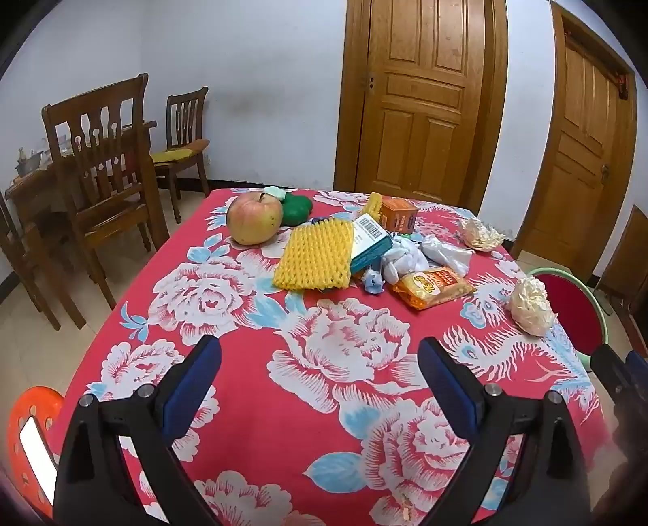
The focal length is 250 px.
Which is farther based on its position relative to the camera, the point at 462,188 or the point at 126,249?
the point at 462,188

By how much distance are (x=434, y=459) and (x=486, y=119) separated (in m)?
1.640

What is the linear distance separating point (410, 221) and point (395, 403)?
10.67 inches

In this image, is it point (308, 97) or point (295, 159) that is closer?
point (308, 97)

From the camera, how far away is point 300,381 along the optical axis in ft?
0.583

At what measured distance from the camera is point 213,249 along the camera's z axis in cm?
31.5

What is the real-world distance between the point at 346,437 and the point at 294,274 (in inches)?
6.28

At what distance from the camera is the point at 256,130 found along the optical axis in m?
1.508

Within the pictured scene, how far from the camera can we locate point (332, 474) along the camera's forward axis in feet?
0.392

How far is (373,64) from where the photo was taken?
1245 mm

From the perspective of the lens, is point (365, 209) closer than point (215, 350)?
No

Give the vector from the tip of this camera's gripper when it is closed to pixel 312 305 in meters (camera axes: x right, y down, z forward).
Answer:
(-0.008, 0.002, 0.114)

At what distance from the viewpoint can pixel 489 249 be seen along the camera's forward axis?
12.68 inches

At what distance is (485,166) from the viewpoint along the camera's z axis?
116.7cm

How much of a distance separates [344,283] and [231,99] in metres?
1.814

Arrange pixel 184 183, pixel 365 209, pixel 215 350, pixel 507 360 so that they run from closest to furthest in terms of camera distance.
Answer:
pixel 215 350
pixel 507 360
pixel 365 209
pixel 184 183

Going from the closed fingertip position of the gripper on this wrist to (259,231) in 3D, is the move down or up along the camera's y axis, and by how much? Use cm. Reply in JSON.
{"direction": "up", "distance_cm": 7.9}

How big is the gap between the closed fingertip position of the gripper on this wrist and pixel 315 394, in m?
0.071

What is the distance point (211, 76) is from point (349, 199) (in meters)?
1.756

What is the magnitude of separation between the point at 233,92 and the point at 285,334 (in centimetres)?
182.6

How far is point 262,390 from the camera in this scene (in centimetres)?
16.9

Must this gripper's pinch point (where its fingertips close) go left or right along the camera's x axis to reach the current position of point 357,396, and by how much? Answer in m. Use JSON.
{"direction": "right", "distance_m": 0.027}

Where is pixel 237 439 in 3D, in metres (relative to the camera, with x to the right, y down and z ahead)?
(-0.058, 0.118, 0.135)

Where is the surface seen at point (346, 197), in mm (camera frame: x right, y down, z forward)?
(49, -140, 480)

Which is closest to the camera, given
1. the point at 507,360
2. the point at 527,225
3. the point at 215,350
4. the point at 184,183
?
the point at 215,350

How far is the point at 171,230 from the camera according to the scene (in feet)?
4.676

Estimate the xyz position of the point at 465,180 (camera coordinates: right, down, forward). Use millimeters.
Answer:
(984, -594, 1413)
